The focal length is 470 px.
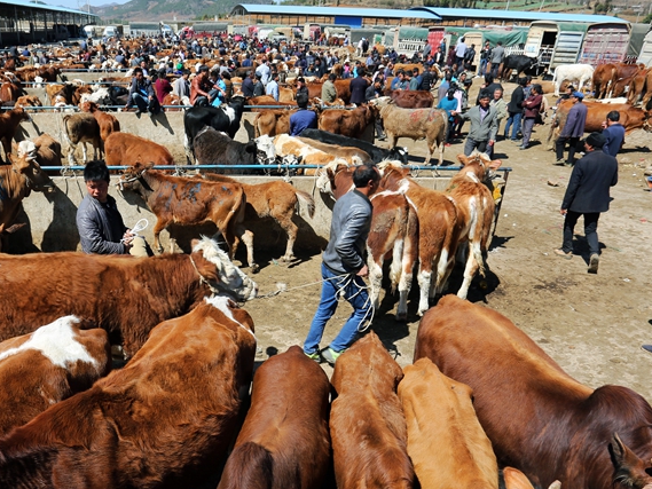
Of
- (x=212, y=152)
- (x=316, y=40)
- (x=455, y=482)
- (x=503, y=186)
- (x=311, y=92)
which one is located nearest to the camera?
(x=455, y=482)

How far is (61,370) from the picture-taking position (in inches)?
116

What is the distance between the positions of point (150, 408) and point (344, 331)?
2525 millimetres

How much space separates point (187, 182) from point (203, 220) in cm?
61

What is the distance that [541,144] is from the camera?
1663cm

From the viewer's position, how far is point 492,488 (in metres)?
2.62

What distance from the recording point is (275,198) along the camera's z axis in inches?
282

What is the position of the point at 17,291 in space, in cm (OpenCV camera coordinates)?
(-248, 38, 342)

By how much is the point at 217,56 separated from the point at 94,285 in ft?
104

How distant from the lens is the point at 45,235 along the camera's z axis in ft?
21.7

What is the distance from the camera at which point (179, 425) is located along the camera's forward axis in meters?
2.82

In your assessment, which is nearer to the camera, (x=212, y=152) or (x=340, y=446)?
(x=340, y=446)

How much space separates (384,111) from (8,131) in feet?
32.5

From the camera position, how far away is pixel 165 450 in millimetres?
2745

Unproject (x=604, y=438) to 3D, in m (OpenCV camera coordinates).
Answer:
(1.53, 1.10, 3.11)

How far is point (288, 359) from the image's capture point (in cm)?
363

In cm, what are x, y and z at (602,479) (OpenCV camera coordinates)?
(148, 130, 303)

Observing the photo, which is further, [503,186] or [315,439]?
[503,186]

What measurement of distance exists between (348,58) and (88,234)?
114ft

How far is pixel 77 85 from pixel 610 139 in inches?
655

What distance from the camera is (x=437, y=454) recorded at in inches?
113

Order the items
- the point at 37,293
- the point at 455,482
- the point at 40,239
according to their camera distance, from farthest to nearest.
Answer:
the point at 40,239 → the point at 37,293 → the point at 455,482

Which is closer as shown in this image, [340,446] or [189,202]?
[340,446]
